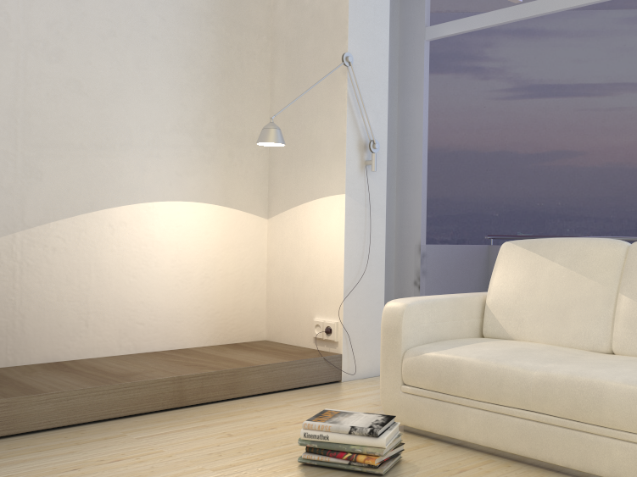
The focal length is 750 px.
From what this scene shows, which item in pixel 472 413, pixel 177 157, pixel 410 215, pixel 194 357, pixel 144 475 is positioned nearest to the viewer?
pixel 144 475

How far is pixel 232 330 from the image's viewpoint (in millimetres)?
4682

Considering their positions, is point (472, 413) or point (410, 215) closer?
point (472, 413)

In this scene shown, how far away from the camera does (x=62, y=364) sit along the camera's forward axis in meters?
3.84

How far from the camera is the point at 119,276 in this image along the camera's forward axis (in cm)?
416

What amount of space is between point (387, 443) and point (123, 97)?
2483mm

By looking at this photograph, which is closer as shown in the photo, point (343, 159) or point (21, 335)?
point (21, 335)

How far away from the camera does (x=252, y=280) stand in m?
4.78

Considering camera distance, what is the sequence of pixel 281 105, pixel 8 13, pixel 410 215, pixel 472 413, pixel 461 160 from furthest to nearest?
pixel 461 160 > pixel 410 215 > pixel 281 105 > pixel 8 13 > pixel 472 413

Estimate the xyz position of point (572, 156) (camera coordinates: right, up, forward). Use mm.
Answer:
(3497, 1131, 10309)

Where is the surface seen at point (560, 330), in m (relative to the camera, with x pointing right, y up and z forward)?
(1.06, -0.41, 3.29)

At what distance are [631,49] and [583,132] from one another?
1.28 metres

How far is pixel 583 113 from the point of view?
33.8 ft

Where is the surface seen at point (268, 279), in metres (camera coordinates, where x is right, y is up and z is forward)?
(-0.32, -0.26, 4.84)

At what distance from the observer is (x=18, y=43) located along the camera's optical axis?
12.4 ft

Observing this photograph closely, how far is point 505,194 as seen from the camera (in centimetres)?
1043

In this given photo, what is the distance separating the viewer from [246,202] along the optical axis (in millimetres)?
4739

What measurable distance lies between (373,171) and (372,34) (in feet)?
2.70

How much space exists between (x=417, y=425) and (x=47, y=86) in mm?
2493

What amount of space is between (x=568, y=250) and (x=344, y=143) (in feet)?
4.87

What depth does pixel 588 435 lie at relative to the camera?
103 inches

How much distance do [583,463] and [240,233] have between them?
2.65m

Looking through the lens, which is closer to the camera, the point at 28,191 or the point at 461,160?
the point at 28,191
